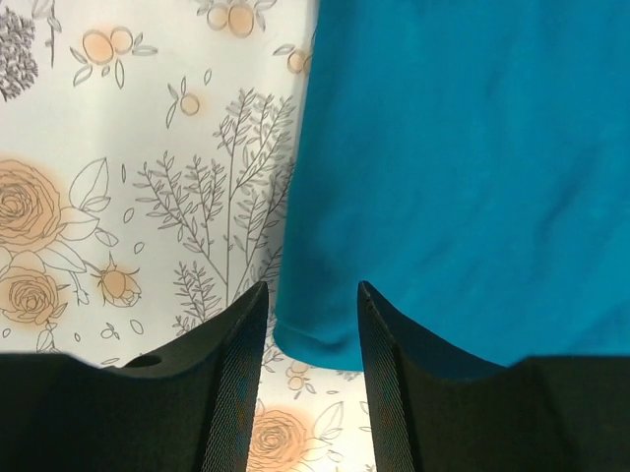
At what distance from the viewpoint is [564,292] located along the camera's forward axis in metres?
0.209

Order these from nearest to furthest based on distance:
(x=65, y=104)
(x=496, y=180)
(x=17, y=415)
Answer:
(x=17, y=415) → (x=65, y=104) → (x=496, y=180)

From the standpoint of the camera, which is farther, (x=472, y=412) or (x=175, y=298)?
(x=175, y=298)

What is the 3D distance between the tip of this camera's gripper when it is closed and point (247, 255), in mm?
52

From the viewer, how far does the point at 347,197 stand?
17.5 centimetres

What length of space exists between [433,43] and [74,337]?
0.215 meters

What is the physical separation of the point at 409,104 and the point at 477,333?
12.2cm

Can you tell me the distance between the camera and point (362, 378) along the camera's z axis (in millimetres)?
215

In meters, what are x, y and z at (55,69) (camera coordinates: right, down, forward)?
(-0.108, -0.071, 0.159)

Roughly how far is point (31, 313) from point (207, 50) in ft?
0.472

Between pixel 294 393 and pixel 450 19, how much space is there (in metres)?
0.199

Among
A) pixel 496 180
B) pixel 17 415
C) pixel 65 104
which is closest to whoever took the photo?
pixel 17 415

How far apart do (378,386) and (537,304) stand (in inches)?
5.86

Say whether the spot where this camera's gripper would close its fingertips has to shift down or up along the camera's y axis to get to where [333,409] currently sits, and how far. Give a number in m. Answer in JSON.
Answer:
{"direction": "down", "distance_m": 0.076}

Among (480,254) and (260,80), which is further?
(480,254)

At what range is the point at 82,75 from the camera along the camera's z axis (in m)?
0.161

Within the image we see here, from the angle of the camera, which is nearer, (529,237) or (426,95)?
(426,95)

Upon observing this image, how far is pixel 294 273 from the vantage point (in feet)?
0.586

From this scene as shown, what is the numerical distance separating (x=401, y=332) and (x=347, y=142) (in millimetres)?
103

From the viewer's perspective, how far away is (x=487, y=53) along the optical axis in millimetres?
176

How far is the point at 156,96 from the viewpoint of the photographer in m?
0.168

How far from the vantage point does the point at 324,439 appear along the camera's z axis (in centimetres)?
21.8

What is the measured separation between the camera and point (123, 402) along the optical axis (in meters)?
0.045

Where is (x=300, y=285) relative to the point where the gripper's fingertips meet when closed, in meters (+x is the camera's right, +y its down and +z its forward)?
(-0.005, 0.002, 0.031)

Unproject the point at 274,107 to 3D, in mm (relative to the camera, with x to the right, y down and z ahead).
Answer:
(-19, -61, 177)

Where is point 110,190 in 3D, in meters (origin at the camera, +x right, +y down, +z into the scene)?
(-0.092, -0.022, 0.172)

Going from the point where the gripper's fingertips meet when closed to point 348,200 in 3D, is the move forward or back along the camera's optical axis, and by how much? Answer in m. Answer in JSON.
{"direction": "forward", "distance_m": 0.026}
